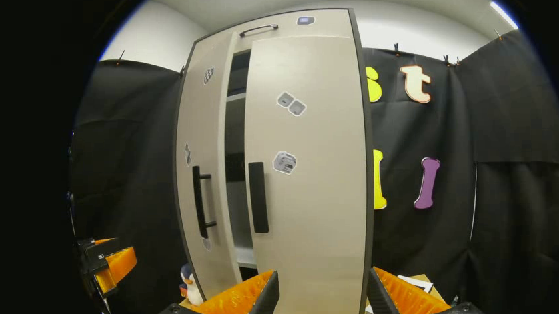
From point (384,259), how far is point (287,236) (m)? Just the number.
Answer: 0.862
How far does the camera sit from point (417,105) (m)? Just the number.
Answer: 0.925
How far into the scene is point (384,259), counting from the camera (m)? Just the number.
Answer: 0.859
